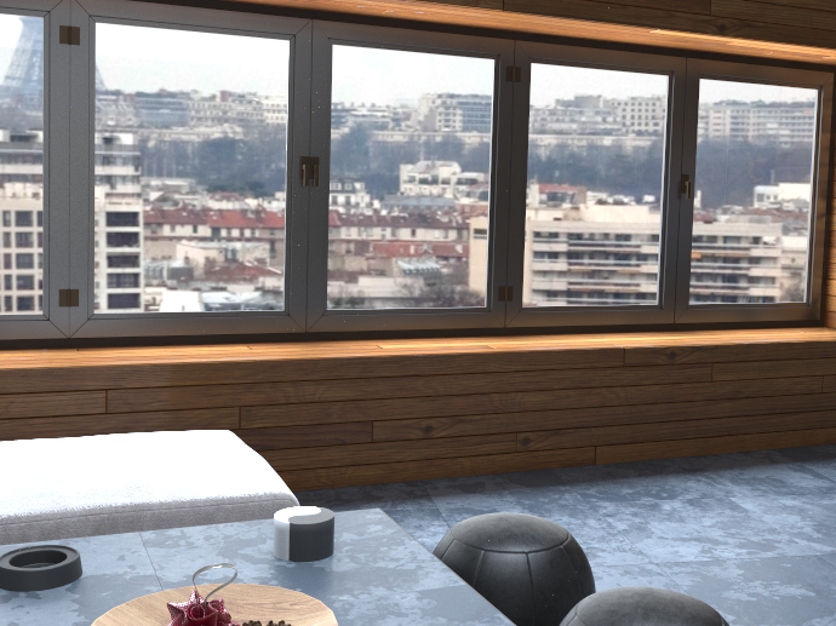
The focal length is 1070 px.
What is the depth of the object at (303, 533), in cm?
228.0
